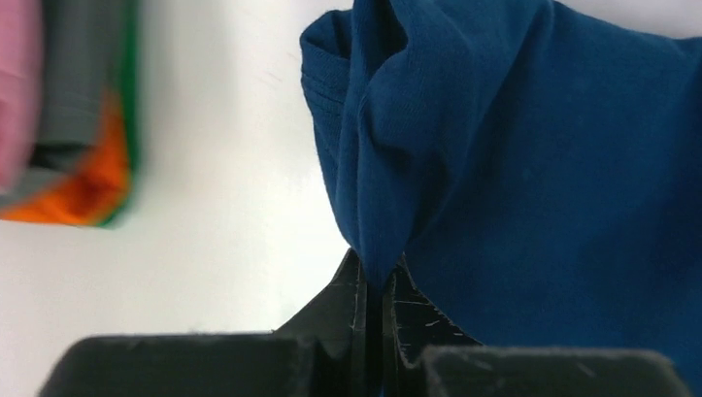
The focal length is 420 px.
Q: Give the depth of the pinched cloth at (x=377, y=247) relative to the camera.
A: Maybe 11.2cm.
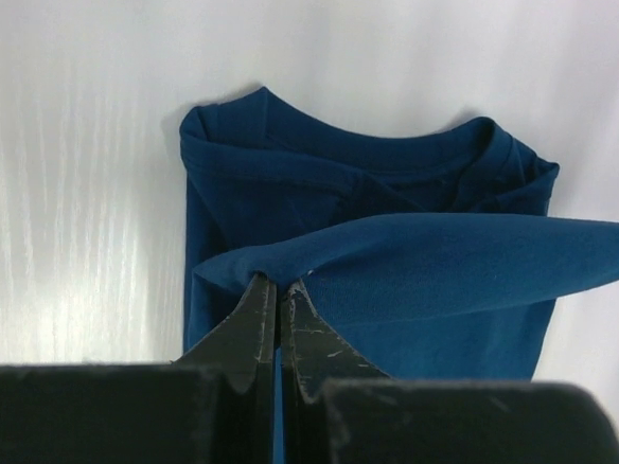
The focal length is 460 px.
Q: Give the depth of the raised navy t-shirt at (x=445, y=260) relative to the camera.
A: Maybe 18.8cm.
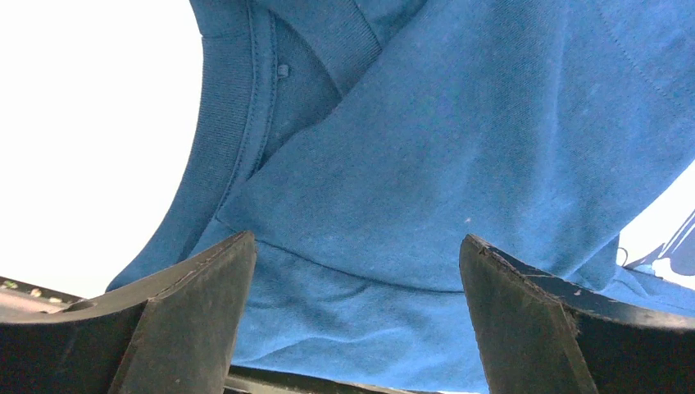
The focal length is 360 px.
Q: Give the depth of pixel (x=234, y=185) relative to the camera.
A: Maybe 15.0cm.
